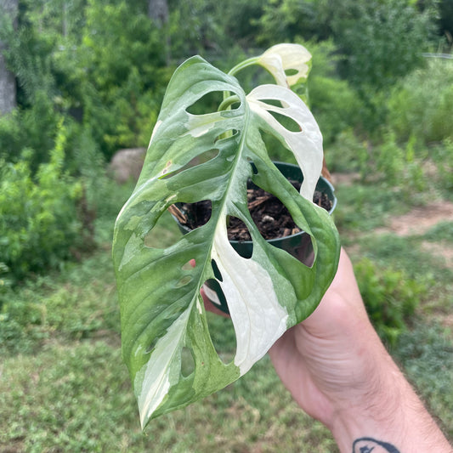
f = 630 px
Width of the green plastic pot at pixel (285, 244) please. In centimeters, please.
About 11.6 cm, judging by the image.
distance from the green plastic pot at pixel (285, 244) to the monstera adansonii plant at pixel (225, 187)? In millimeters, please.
About 65 mm apart.
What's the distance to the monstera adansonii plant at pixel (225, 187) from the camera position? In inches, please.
Close to 14.9 in.
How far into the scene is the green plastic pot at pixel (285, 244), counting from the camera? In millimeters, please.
I'd say 417 mm.
